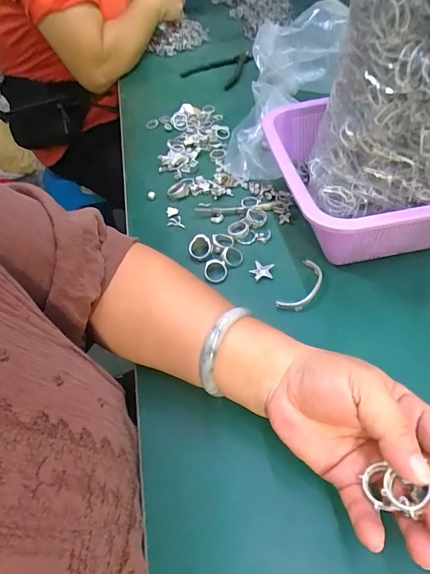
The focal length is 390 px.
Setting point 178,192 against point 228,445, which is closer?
point 228,445

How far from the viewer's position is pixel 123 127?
631 millimetres

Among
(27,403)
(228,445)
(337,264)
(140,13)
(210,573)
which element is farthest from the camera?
(140,13)

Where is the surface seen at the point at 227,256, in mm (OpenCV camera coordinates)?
(13, -32, 409)

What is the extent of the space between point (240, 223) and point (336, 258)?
0.114 m

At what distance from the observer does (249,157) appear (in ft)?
1.671

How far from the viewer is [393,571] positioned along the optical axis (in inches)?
8.95

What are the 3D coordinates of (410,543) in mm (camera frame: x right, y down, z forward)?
(97, 127, 193)

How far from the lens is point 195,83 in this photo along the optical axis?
709 mm

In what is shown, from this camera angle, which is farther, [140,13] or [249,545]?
[140,13]

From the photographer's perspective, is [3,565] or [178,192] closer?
[3,565]

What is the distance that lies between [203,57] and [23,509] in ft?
2.647

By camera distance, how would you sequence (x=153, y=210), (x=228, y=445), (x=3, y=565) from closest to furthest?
(x=3, y=565) → (x=228, y=445) → (x=153, y=210)

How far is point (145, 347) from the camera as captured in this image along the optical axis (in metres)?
0.306

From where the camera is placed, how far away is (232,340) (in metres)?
0.270

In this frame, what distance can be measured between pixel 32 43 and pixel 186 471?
2.708 ft

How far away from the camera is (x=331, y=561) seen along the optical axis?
0.237 metres

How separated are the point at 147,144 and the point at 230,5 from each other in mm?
612

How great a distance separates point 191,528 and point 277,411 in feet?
0.337

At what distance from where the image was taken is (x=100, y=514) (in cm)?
20.1

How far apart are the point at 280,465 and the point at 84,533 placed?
139 millimetres

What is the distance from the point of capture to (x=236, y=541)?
0.254 m

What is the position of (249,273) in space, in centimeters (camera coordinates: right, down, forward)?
(3.5, -1.3, 39.6)
